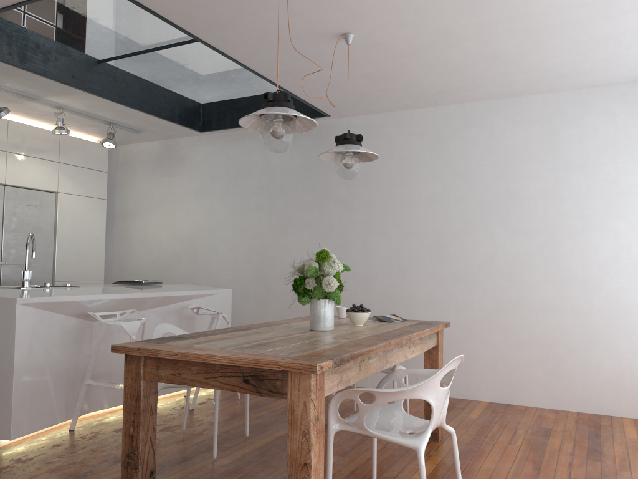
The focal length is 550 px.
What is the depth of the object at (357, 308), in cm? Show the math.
Edge pixels: (347, 309), (370, 310)
True size ≈ 13.8 cm
Size in pixels = √((370 - 347)² + (310 - 309)²) = 23 px
Distance from the camera = focal length × true size / size in pixels = 550 × 13.8 / 23 = 330.0 cm
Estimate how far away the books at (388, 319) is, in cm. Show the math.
Edge pixels: (372, 320), (408, 320)
True size ≈ 23.4 cm
Size in pixels = 408 - 372 = 36 px
Distance from the camera = focal length × true size / size in pixels = 550 × 23.4 / 36 = 357.5 cm
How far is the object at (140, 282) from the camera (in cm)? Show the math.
Edge pixels: (112, 282), (162, 282)
True size ≈ 45.4 cm
Size in pixels = 162 - 112 = 50 px
Distance from the camera = focal length × true size / size in pixels = 550 × 45.4 / 50 = 499.4 cm
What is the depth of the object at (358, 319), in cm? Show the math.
Edge pixels: (346, 313), (370, 313)
True size ≈ 14.1 cm
Size in pixels = 370 - 346 = 24 px
Distance from the camera = focal length × true size / size in pixels = 550 × 14.1 / 24 = 323.1 cm
